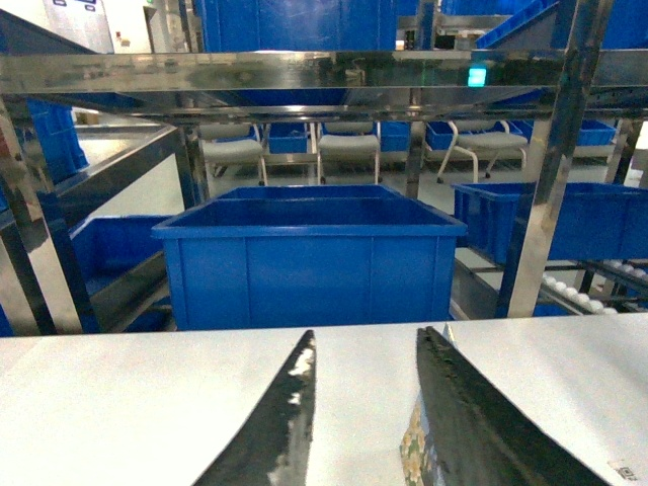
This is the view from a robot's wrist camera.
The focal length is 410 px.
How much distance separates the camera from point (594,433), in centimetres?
41.3 centimetres.
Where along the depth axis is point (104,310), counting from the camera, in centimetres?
70.9 centimetres.
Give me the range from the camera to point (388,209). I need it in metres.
0.948 metres.
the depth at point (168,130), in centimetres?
111.9 centimetres.
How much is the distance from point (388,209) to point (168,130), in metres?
0.650 metres.
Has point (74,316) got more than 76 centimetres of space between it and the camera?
No.
